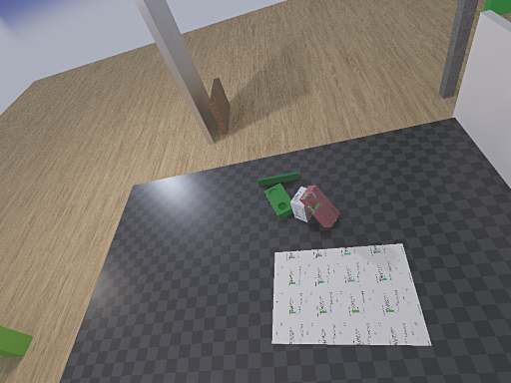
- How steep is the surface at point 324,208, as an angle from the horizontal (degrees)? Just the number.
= 56
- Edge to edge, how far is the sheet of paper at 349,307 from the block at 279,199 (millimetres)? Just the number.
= 100
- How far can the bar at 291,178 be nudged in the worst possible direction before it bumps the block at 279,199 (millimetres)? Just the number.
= 22
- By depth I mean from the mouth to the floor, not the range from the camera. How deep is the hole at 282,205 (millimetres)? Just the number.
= 10
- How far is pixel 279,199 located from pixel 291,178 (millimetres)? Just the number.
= 94
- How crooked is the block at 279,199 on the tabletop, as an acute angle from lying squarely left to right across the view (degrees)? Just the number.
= 69
